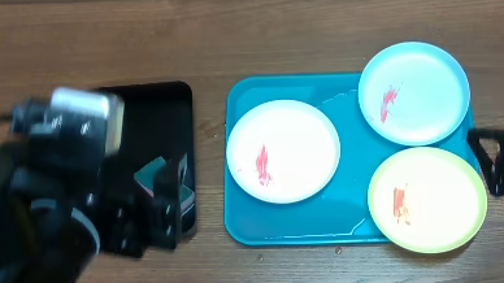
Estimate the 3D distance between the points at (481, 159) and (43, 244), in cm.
39.5
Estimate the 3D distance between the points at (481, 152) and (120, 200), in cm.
34.4
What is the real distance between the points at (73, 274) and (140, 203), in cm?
7.0
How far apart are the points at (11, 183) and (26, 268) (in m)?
0.069
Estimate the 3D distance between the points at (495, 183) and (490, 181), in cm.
1.2
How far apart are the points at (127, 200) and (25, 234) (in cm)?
9.0
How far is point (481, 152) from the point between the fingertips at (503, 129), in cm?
5.7
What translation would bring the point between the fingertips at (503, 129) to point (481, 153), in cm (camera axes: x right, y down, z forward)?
-3.3, 2.9, -3.8
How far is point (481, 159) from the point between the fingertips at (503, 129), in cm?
6.4
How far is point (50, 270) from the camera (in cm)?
38.3
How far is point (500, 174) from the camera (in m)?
0.542
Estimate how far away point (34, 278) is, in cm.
37.2
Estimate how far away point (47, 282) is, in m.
0.379
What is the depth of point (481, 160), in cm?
58.1
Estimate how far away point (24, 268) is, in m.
0.372
